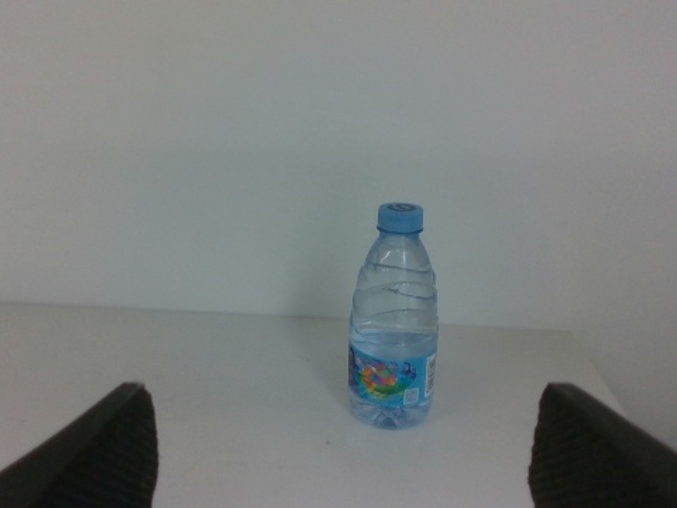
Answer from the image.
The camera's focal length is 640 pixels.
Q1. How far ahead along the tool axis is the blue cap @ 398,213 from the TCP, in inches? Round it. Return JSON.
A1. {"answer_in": 13}

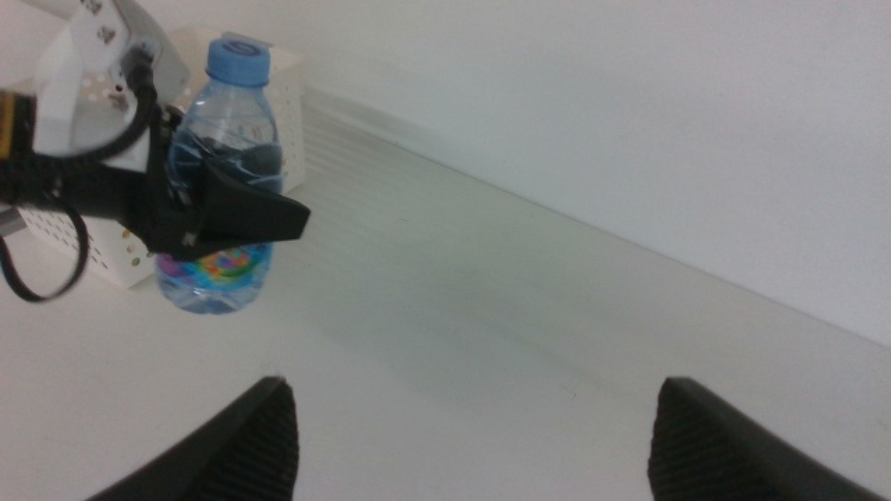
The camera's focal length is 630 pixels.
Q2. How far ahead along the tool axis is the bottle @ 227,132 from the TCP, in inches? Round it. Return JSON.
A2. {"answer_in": 9}

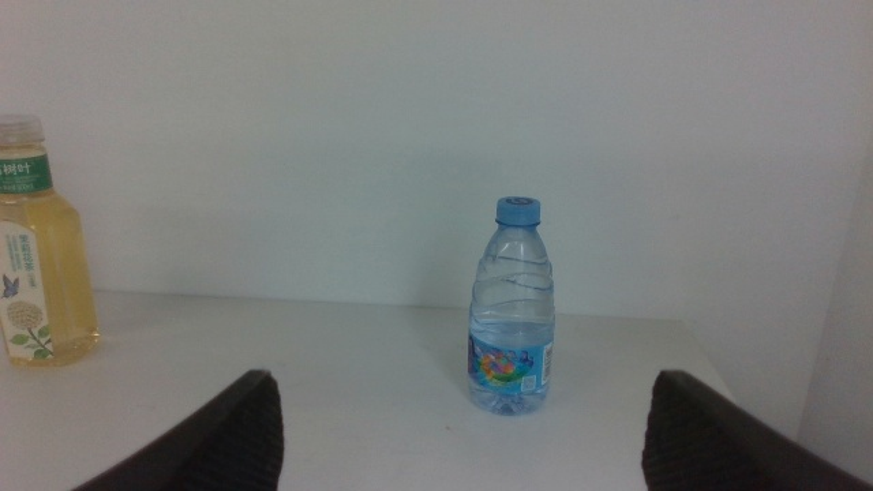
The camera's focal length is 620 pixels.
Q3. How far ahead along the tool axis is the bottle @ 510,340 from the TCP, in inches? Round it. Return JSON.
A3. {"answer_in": 12}

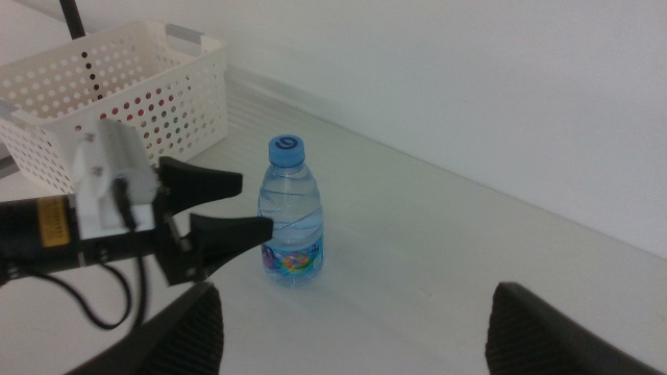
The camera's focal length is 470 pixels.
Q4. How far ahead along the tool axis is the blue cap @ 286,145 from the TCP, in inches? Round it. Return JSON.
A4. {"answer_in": 12}

